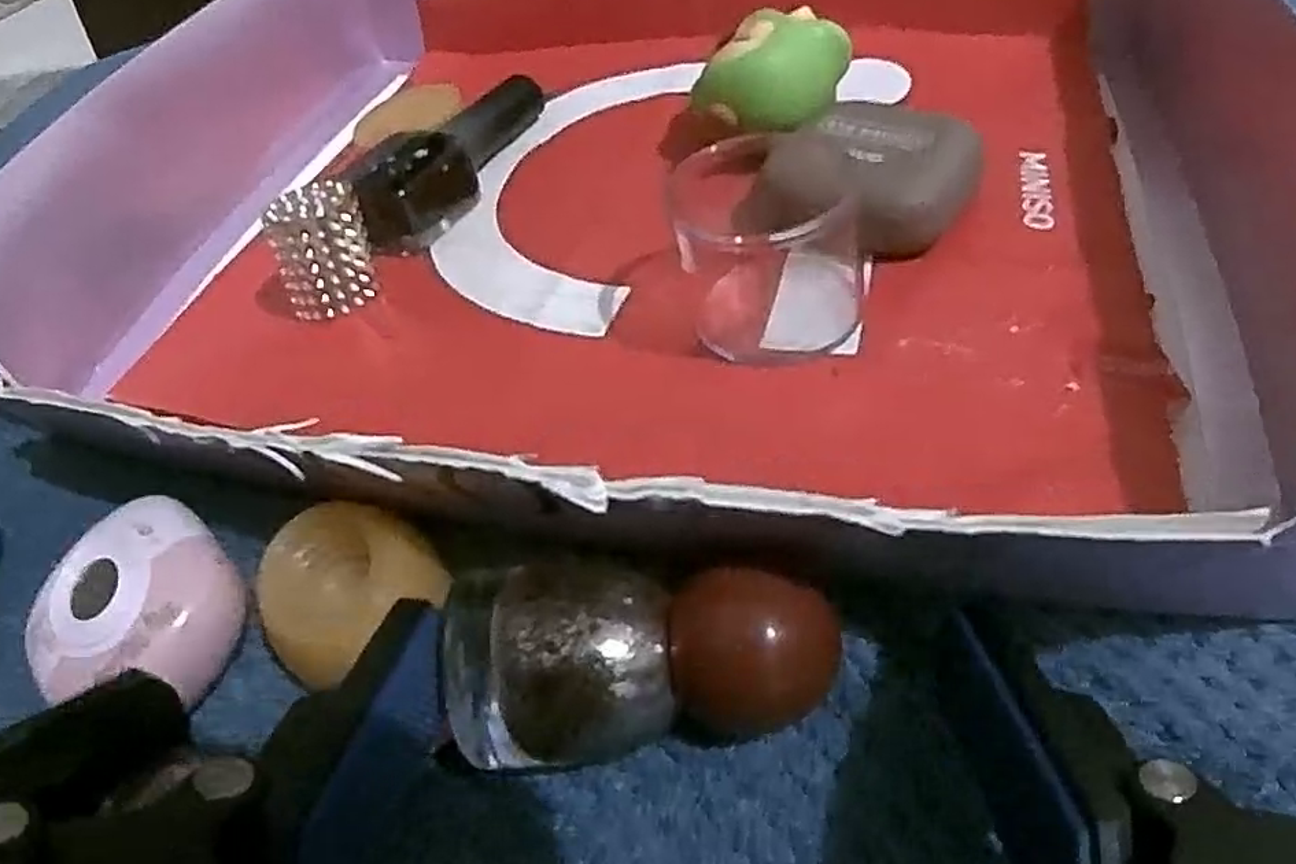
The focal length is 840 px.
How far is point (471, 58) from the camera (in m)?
0.311
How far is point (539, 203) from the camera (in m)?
0.232
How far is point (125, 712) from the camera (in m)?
0.109
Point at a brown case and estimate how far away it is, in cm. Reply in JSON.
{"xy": [882, 185], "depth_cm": 18.1}
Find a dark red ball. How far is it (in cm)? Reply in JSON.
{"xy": [757, 650], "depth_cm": 11.0}
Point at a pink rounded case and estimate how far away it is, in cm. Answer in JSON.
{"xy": [132, 626], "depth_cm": 12.1}
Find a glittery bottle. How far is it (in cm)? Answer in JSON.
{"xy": [547, 663], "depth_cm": 11.1}
